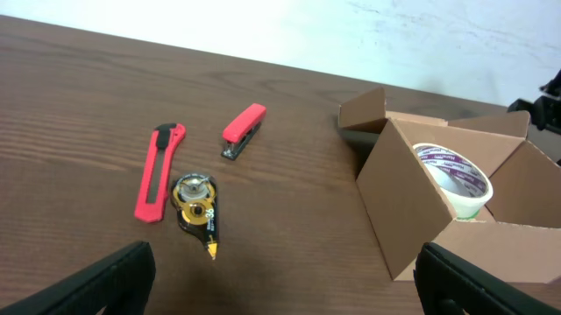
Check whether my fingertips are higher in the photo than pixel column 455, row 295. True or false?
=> True.
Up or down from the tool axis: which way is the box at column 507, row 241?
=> Down.
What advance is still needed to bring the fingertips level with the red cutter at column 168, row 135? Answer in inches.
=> 9.8 in.
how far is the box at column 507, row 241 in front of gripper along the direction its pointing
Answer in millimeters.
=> 113 mm.
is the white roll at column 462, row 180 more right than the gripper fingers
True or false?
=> True.
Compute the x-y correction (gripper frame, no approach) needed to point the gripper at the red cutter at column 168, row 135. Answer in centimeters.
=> Left by 13.7 cm and down by 5.4 cm.
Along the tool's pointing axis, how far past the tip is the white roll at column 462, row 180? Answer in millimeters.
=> 201 mm.
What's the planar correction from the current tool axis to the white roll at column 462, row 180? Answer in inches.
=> Right by 7.9 in and down by 3.5 in.
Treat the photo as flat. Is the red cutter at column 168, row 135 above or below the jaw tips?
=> Above.
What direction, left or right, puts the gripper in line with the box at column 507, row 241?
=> Right.
